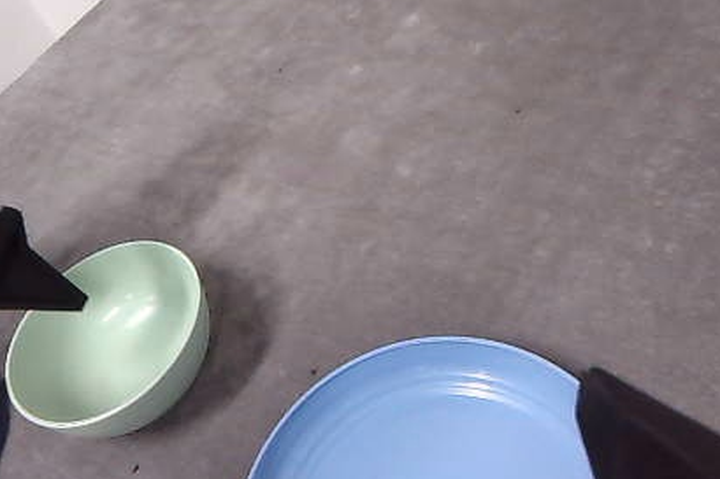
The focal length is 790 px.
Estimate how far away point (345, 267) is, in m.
0.522
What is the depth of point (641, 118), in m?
0.518
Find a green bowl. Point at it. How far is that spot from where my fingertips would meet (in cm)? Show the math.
Where the fingertips would meet: pixel (299, 396), depth ≈ 12.3 cm
Green bowl: pixel (97, 371), depth ≈ 53.9 cm
Ahead = object depth - fingertip depth = 53.9 - 12.3 = 41.6 cm
Right of the fingertips ≈ -13.4 cm
Down from the fingertips ≈ 8.3 cm
Total distance = sqrt(ahead^2 + right^2 + down^2) = sqrt(41.6^2 + (-13.4)^2 + 8.3^2) = 44.5 cm
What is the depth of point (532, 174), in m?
0.520
